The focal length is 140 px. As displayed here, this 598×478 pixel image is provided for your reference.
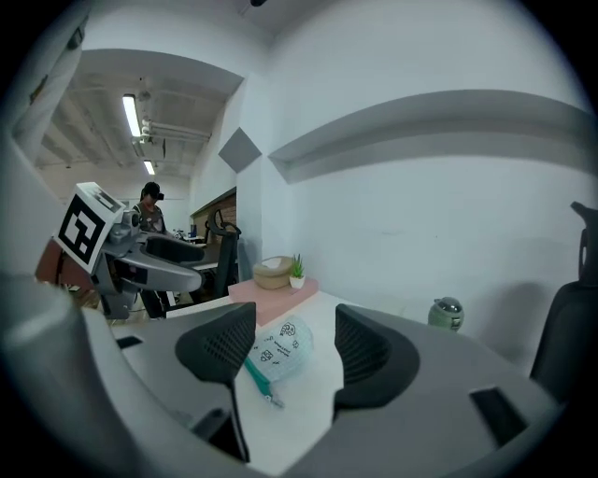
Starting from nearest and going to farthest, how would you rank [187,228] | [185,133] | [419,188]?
[419,188] < [185,133] < [187,228]

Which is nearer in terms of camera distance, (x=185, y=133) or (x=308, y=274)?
(x=308, y=274)

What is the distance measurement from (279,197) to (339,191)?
1.216 feet

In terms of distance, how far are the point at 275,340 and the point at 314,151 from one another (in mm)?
832

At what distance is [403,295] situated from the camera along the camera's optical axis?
0.444 meters

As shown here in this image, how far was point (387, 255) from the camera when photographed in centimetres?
49.1

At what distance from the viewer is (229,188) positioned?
1.283m

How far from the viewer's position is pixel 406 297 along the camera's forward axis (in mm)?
434

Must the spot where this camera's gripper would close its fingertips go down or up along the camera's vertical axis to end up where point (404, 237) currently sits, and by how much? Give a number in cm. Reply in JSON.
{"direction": "up", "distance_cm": 5.0}

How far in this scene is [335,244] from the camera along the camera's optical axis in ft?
2.141

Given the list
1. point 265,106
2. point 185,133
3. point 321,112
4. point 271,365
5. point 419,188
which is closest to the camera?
point 271,365

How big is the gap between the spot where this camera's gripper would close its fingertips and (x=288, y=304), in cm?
41.7

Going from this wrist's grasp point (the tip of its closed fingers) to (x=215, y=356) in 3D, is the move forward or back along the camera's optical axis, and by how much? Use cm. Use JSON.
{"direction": "back", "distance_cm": 5.6}

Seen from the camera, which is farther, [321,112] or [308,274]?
[308,274]

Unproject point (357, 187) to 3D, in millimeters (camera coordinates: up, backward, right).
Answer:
(212, -559, 254)

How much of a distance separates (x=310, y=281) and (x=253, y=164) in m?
0.754

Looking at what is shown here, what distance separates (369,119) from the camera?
40.1cm

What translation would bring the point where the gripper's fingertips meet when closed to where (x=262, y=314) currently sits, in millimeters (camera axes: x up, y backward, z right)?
(-183, -283, -102)

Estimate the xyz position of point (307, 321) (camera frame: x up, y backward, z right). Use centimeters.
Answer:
(-28.0, -42.3, 3.3)

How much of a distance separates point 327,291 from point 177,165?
5.620 metres

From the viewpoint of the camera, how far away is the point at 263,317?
15.59 inches

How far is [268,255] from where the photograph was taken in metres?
0.804

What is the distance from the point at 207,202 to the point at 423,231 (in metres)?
2.563

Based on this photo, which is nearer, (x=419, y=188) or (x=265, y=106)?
(x=419, y=188)

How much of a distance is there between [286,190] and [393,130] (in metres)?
0.650

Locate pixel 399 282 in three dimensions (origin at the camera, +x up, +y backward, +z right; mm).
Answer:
(-175, -457, 387)

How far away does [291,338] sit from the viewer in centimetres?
30.1
